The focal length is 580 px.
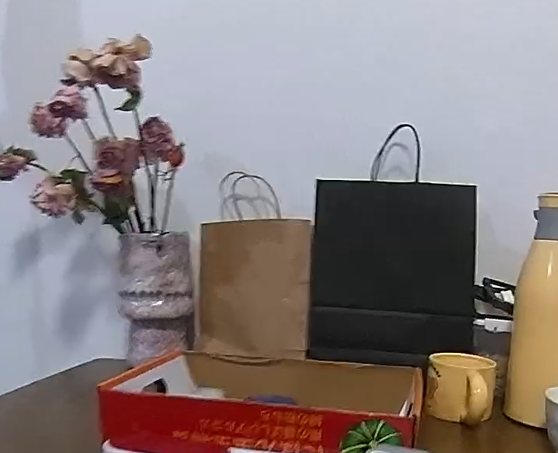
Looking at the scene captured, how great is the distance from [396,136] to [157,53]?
18.84 inches

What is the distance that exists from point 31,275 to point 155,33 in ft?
1.85

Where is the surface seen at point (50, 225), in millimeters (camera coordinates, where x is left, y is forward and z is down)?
(467, 1139, -19)

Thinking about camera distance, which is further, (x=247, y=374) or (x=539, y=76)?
(x=539, y=76)

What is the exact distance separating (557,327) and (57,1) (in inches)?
45.21

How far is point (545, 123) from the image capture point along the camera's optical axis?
0.91m

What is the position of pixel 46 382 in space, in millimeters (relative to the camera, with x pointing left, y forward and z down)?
(374, 850, 239)

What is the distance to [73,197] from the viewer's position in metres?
0.92

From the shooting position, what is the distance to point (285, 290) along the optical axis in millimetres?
938

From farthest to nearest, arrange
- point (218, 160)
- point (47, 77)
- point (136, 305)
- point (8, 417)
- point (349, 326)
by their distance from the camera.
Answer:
point (47, 77), point (218, 160), point (136, 305), point (349, 326), point (8, 417)

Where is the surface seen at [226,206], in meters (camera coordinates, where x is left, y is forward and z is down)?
(0.094, 1.043, -0.036)

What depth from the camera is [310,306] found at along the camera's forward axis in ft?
2.93

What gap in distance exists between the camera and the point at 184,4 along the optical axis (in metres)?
1.08

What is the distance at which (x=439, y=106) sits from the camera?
0.96 m

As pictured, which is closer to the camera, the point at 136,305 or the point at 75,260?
the point at 136,305

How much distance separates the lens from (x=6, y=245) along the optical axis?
1.17 metres

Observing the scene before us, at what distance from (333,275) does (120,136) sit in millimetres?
509

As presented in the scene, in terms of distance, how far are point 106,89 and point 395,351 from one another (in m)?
0.74

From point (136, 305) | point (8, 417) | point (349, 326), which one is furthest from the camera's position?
point (136, 305)

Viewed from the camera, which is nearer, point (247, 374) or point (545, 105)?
point (247, 374)

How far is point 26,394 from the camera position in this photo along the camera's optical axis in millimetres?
776

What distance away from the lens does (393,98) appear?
3.212 feet

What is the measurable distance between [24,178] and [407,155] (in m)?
0.78
